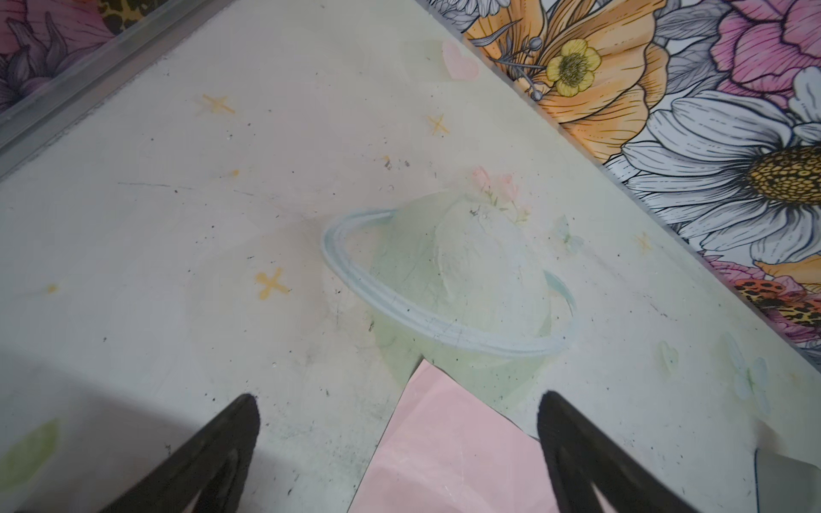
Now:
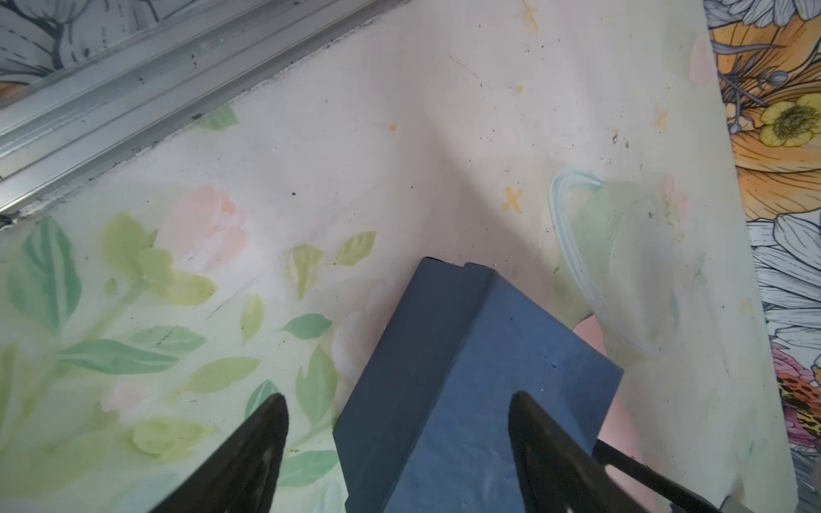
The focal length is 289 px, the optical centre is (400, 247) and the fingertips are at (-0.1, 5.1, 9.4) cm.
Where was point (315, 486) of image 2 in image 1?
out of view
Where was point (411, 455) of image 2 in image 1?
out of view
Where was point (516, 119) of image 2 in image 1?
[241, 202]
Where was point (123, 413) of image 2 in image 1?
out of view
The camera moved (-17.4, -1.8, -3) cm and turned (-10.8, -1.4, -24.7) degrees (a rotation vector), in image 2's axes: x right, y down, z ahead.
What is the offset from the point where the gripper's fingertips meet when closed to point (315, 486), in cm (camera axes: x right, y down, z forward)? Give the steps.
Match in image 1: out of view, so can't triangulate
Depth by eye ≈ 19.1 cm
Right of the camera ≈ -5.6 cm
Down from the camera ≈ 14.8 cm
Offset = (right, down, depth) − fingertips = (-5.6, 14.8, 19.1) − (-0.1, 5.1, 9.4) = (-5.5, 9.7, 9.7) cm
Between the fingers? no
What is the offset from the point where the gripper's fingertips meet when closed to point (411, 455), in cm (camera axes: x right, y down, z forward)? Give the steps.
Match in image 1: out of view, so can't triangulate
Depth by eye ≈ 13.0 cm
Right of the camera ≈ 0.5 cm
Down from the camera ≈ 8.8 cm
Offset = (right, down, depth) − fingertips = (0.5, 8.8, 13.0) − (-0.1, 5.1, 9.4) = (0.6, 3.7, 3.6) cm
Between the fingers? no
